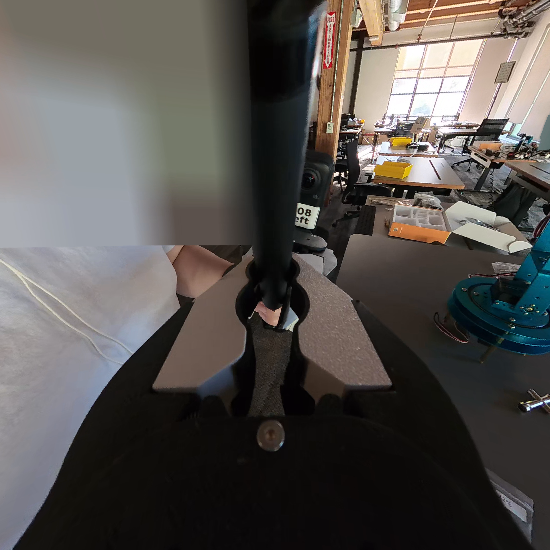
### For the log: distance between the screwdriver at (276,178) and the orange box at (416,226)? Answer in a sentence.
The screwdriver at (276,178) and the orange box at (416,226) sit about 147.1 cm from each other.

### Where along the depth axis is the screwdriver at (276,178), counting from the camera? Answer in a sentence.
The screwdriver at (276,178) appears at a camera distance of 6.6 cm.

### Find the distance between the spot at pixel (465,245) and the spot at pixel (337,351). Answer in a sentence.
The estimated distance from the spot at pixel (337,351) to the spot at pixel (465,245) is 160.8 cm.

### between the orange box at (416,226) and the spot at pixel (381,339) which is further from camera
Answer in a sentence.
Out of the orange box at (416,226) and the spot at pixel (381,339), the one further from the camera is the orange box at (416,226).

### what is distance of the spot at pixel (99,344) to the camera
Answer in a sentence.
The distance from the camera to the spot at pixel (99,344) is 21.4 cm.

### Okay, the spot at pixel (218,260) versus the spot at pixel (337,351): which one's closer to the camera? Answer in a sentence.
The nearer to the camera, of the spot at pixel (218,260) and the spot at pixel (337,351), is the spot at pixel (337,351).

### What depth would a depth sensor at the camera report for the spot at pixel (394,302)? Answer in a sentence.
Measured from the camera, the spot at pixel (394,302) is 43.2 cm away.

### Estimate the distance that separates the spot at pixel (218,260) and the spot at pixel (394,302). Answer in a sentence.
The Euclidean distance from the spot at pixel (218,260) to the spot at pixel (394,302) measures 33.1 cm.

